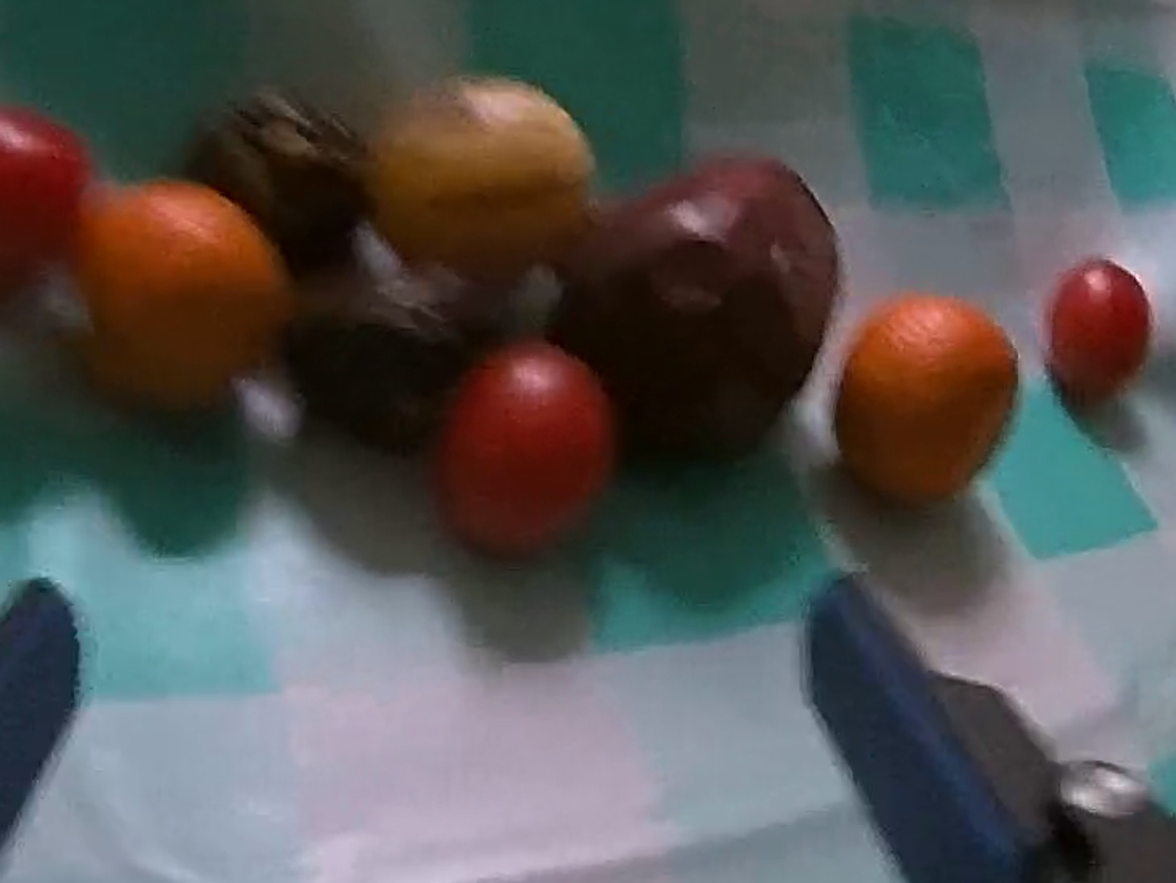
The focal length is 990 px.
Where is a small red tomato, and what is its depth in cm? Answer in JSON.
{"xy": [1096, 323], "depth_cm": 23.6}
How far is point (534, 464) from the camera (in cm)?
16.6
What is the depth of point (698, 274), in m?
0.175
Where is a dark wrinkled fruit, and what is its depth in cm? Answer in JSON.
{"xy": [380, 353], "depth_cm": 17.6}
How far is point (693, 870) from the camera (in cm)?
13.9
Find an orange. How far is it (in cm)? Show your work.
Location: (176, 292)
Edge pixels: (174, 181), (194, 409)
Apparent span = sqrt((194 - 174)**2 + (409 - 181)**2) = 229 px
Real span ~ 4.2 cm
Distance = focal length * real span / apparent span = 990 * 4.2 / 229 = 18.2 cm
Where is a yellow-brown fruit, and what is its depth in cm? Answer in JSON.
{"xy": [485, 169], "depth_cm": 19.4}
